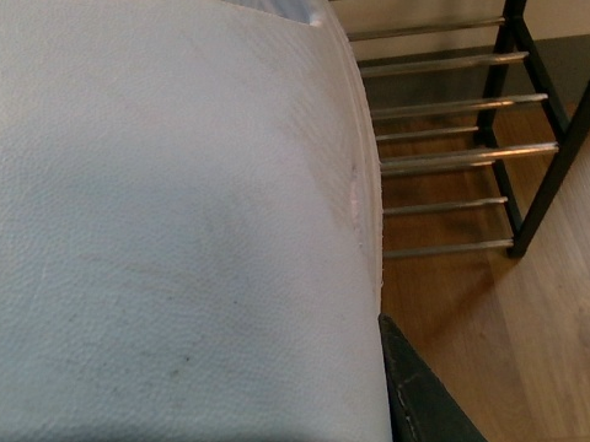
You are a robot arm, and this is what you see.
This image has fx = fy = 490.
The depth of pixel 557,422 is 0.488 meters.
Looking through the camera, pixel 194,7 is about 0.078 meters away.
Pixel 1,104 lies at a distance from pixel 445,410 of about 0.074 meters.
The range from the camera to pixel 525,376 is 0.516 meters.
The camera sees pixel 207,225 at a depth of 0.063 meters.
